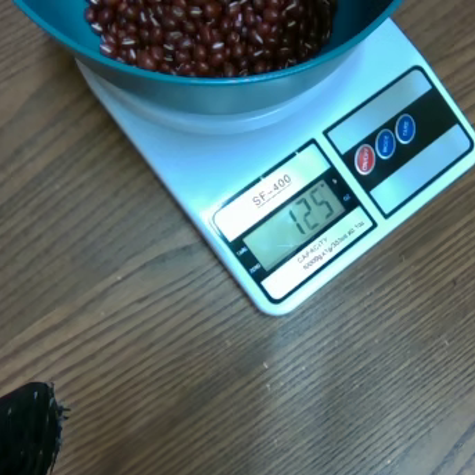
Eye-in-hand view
The arm's lateral step to align the jaws with the scale located at 297,179 is 1 centimeter to the right.
Along where the gripper points, the separation between its tips and the scale located at 297,179 is 15 centimeters.
